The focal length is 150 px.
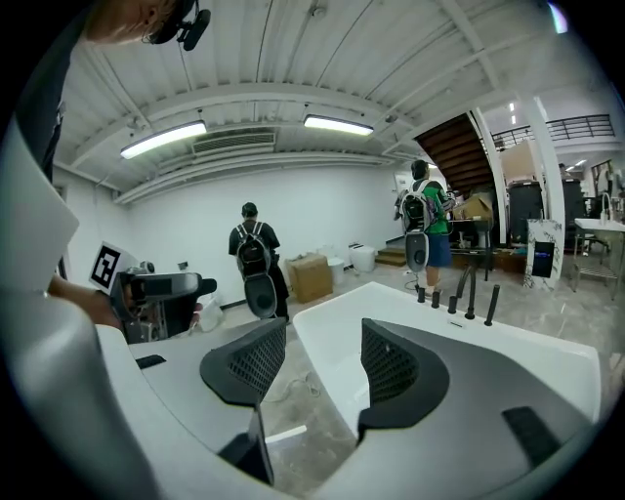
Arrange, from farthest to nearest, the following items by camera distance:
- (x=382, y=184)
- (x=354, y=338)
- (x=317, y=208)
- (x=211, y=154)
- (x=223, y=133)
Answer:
(x=382, y=184)
(x=317, y=208)
(x=211, y=154)
(x=223, y=133)
(x=354, y=338)

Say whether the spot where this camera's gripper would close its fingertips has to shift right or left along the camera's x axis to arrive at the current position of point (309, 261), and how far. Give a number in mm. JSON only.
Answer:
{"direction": "left", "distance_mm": 159}

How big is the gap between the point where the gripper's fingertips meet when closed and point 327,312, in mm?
1000

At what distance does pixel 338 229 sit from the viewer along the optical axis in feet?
11.13

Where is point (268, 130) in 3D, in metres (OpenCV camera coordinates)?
(-0.792, -1.842, 1.830)

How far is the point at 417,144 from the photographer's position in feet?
8.56

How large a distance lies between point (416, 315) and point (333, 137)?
10.735ft

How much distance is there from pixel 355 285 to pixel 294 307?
3.794 ft

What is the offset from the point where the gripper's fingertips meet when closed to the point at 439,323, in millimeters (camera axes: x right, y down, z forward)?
(638, 334, 489)

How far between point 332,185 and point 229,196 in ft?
7.36

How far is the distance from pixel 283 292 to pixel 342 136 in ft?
10.21

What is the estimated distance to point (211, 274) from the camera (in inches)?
95.47

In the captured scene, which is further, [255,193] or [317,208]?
[317,208]

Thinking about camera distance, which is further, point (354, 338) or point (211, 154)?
point (211, 154)

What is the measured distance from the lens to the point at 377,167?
3780 millimetres

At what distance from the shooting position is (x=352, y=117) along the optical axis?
77.90 inches

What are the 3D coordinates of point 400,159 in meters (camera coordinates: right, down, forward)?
(2.268, -2.522, 3.425)

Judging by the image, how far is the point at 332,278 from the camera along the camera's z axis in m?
2.74

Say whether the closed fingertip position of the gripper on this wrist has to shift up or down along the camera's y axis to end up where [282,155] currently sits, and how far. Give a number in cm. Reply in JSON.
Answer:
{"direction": "up", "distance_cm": 174.7}

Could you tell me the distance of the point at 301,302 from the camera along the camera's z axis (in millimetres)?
2364

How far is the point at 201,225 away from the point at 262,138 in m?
1.88

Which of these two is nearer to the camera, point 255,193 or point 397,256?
point 255,193

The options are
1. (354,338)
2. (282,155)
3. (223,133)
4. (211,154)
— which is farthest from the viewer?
(282,155)

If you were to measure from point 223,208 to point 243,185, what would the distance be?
1.973ft

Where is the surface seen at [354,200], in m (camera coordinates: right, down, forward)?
(0.889, -1.237, 3.535)

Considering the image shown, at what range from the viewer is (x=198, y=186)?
221.2 centimetres

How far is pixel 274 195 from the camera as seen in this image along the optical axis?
279.8cm
